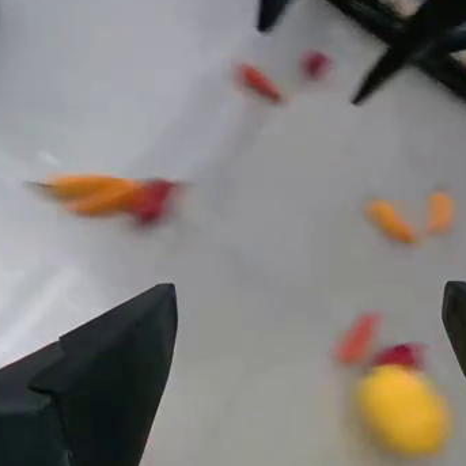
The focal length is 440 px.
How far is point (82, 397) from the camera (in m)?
0.066
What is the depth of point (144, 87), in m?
0.387
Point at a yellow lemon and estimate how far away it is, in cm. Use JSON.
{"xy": [404, 409], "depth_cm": 29.3}
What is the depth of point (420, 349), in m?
0.381
